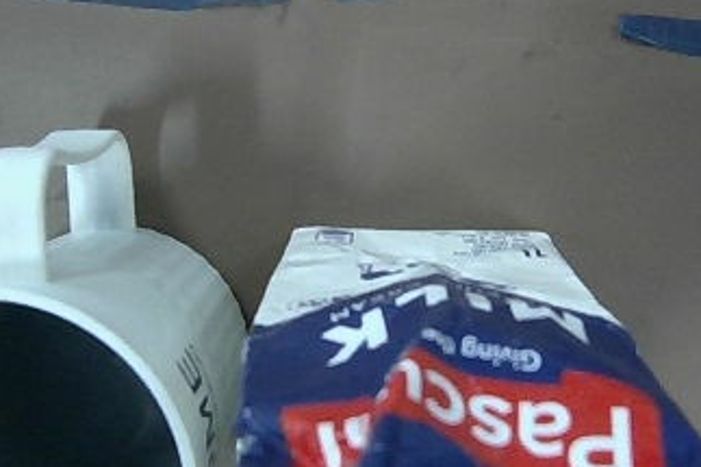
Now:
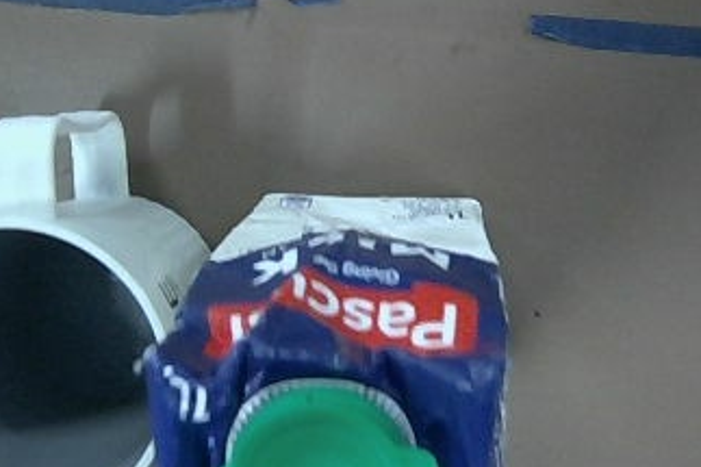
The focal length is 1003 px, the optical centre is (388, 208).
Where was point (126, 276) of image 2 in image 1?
[136, 360]
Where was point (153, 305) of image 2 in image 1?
[168, 392]
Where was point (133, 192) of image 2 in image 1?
[141, 224]
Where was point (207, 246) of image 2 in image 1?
[231, 292]
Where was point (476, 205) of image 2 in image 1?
[547, 239]
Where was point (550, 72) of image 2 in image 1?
[642, 84]
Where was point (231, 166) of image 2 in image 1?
[257, 192]
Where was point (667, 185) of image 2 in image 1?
out of view
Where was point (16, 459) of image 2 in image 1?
out of view
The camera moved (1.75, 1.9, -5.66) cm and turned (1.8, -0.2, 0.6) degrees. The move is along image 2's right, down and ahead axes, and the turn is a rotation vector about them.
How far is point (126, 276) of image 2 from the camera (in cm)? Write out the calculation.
Match in image 1: (136, 360)
Lens distortion: small
Corrected for the turn = (136, 360) rotated by (-1.8, 0.2, -0.6) degrees = (140, 395)
Disparity in y = 395 − 276 = 119 px
Pixels from centre = 395 − 208 = 187 px
Depth = (focal length × move down − pixels from centre × move ahead) ÷ disparity = (1003 × 1.9 − 187 × (-5.66)) ÷ 119 = (1905.7 − (-1058.42)) ÷ 119 = 2964.12 ÷ 119 = 24.9 cm
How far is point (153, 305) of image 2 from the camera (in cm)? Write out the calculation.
Match in image 1: (168, 392)
Lens distortion: small
Corrected for the turn = (168, 392) rotated by (-1.8, 0.2, -0.6) degrees = (172, 427)
Disparity in y = 427 − 305 = 122 px
Pixels from centre = 427 − 208 = 219 px
Depth = (focal length × move down − pixels from centre × move ahead) ÷ disparity = (1003 × 1.9 − 219 × (-5.66)) ÷ 122 = (1905.7 − (-1239.54)) ÷ 122 = 3145.24 ÷ 122 = 25.8 cm
